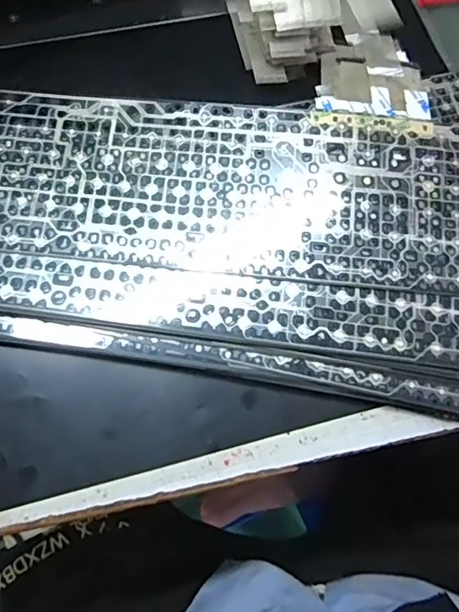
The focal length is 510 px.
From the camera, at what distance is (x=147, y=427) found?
0.335 m

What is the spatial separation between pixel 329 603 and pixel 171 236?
34.5cm

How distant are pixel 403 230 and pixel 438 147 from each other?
6.8cm

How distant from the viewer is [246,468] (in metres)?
0.332

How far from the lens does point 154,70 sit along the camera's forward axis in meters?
0.449

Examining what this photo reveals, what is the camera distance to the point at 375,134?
341 mm

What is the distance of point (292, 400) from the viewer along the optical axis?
13.31 inches

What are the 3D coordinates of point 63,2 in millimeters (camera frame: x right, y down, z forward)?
(-141, -260, 399)

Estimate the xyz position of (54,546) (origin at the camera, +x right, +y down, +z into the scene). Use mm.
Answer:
(-177, 238, 554)

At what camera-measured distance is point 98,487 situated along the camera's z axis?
0.329m

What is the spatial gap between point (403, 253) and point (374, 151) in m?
0.074

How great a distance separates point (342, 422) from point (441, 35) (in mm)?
334

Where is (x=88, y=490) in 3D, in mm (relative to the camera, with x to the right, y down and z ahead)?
(-86, 109, 329)

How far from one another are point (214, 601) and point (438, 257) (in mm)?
382

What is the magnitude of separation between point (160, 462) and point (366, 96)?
0.947ft

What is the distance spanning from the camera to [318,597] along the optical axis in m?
0.474

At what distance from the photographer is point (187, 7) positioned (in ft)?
1.361

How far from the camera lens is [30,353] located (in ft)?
1.106
